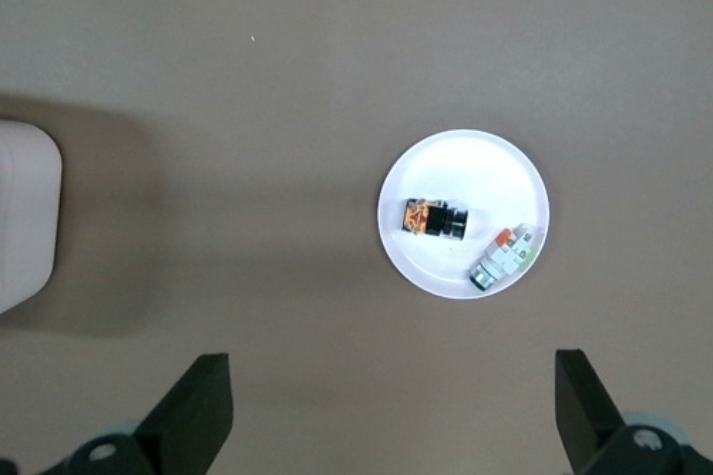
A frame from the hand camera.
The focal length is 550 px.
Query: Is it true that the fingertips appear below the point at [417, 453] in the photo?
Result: nope
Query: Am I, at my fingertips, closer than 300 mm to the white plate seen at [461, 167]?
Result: nope
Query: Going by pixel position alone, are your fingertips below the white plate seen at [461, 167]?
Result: yep
